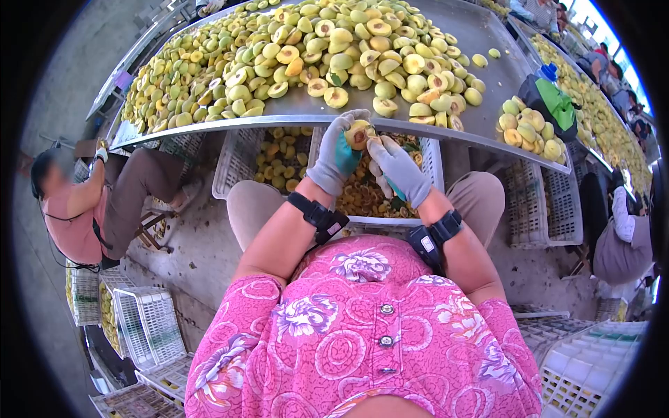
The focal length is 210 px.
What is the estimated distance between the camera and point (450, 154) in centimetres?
89.9

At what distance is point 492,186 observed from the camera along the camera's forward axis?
38.8 centimetres

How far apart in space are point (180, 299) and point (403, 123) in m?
1.34

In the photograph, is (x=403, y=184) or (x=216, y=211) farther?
(x=216, y=211)

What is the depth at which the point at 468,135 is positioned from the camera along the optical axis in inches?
16.66

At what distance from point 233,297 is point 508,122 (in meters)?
0.77

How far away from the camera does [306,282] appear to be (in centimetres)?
26.1

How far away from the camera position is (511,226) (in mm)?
823

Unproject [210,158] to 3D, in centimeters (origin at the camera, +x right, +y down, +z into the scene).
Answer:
(-74.7, -31.8, 103.9)

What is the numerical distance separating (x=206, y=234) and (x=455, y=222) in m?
1.08

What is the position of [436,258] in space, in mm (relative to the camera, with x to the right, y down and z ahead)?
(156, 73, 319)

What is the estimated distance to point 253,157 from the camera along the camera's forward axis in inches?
36.35

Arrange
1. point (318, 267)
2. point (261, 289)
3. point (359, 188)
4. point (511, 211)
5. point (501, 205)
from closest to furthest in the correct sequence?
point (261, 289) → point (318, 267) → point (501, 205) → point (359, 188) → point (511, 211)

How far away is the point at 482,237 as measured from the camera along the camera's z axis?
37.7 cm

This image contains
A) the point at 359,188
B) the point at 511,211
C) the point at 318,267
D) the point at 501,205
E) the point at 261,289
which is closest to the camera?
the point at 261,289

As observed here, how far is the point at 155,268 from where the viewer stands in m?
0.93

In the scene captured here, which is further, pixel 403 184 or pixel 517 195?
pixel 517 195

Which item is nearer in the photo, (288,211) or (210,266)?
(288,211)

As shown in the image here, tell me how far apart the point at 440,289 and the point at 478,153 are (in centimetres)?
74.0

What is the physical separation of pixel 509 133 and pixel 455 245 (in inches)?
16.86

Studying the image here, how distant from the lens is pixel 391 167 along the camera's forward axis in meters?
0.33

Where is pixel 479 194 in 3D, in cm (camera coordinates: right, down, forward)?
(29.9, -4.1, 39.2)

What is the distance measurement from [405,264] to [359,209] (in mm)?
451
